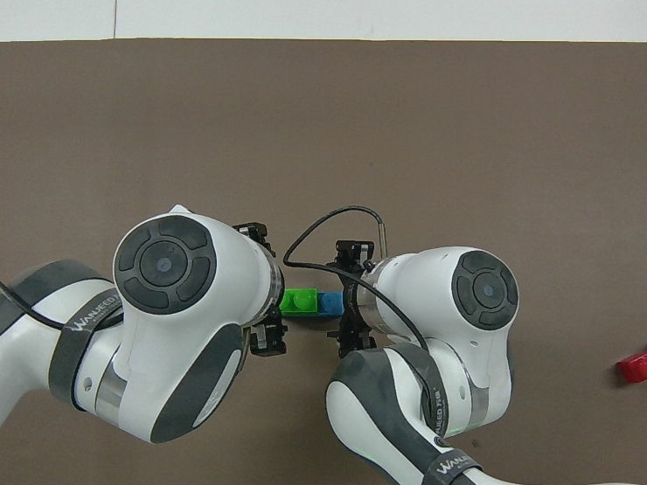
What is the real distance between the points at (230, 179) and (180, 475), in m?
0.427
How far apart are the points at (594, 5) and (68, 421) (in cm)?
98.5
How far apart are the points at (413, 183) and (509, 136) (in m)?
0.158
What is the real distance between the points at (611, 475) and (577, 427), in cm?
7.8
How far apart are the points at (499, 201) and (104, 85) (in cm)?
60.9
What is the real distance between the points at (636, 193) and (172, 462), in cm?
76.9
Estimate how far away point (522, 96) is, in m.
0.888
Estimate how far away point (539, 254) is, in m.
0.865
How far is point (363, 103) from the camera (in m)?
0.889
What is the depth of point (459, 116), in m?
0.888
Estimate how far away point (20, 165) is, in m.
0.881
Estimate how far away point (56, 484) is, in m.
0.817
